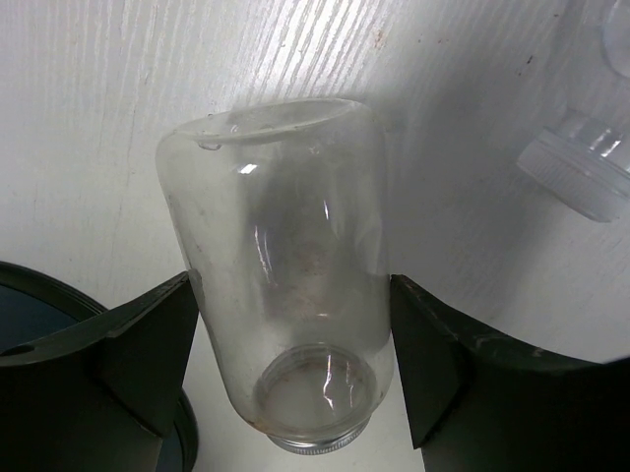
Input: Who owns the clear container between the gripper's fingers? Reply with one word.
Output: Unknown
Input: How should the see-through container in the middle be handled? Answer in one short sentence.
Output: Hold it gently but firmly by its sides so it doesn't slip or get crushed.
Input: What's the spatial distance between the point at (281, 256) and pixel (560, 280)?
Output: 4.8 in.
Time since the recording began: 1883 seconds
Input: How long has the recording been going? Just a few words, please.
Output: 1883 seconds
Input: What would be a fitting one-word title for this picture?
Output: Grasp
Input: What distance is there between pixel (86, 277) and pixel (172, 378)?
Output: 5.1 in.
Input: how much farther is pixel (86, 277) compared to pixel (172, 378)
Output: 3.8 in.
